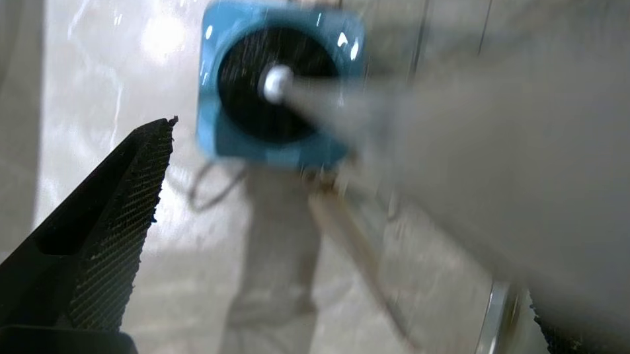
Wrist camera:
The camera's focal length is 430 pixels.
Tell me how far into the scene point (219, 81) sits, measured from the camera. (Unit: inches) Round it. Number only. 11
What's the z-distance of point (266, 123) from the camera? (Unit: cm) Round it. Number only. 28
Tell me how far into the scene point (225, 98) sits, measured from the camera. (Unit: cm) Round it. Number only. 27
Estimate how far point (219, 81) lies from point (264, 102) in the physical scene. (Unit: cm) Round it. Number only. 3
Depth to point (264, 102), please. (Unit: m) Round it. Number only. 0.28
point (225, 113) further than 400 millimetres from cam No.
